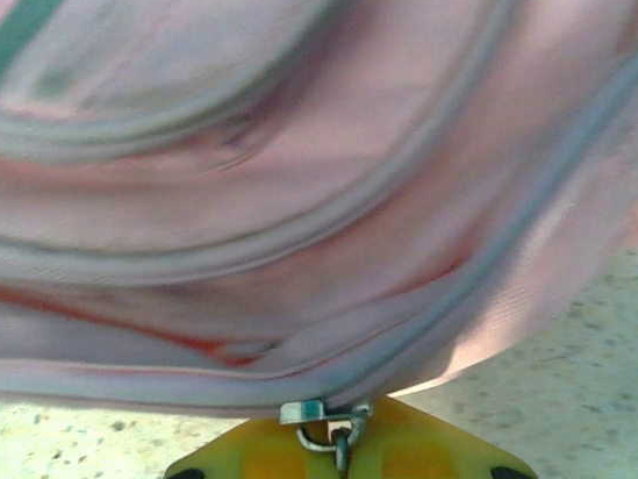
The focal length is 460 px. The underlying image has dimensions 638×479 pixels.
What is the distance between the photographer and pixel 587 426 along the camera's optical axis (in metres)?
0.139

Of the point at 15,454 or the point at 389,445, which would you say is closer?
the point at 389,445

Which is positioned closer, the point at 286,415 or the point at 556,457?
the point at 286,415

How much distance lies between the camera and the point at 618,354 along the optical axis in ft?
0.473

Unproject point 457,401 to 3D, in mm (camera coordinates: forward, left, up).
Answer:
(147, -46, -54)

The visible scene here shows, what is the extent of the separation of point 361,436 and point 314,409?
0.036 ft

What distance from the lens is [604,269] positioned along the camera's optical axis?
0.504ft

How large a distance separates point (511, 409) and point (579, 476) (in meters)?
0.027

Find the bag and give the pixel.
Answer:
[315, 200]

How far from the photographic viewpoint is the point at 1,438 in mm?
164

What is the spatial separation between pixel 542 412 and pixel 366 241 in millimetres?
102

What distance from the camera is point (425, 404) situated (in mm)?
148

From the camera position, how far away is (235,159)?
91mm

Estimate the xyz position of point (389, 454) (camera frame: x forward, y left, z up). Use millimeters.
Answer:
(69, -11, -33)

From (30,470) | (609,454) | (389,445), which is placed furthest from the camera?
(30,470)

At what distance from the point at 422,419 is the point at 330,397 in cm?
1.7

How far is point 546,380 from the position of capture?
5.70 inches

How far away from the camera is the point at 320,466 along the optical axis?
2.54 inches
